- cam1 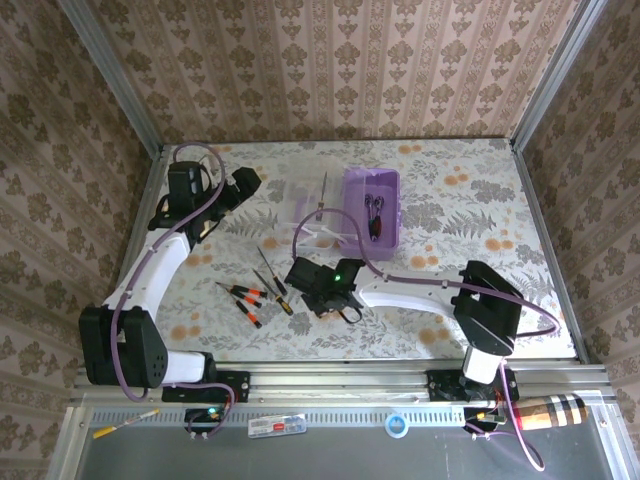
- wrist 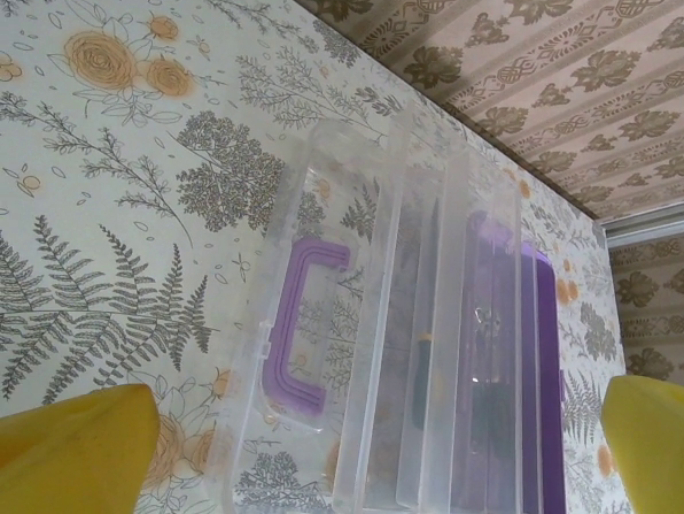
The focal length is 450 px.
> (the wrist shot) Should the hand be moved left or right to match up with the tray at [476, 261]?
right
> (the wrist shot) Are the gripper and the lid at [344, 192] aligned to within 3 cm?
nope
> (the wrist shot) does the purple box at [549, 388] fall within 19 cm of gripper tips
nope
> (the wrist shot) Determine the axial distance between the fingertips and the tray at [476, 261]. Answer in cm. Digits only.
21.9
